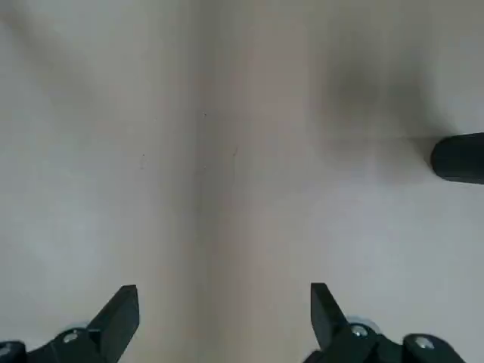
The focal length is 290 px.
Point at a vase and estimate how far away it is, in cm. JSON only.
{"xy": [457, 158], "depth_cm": 51.9}
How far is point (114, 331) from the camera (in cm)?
11.5
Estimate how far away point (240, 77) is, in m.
0.60
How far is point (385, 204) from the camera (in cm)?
61.8
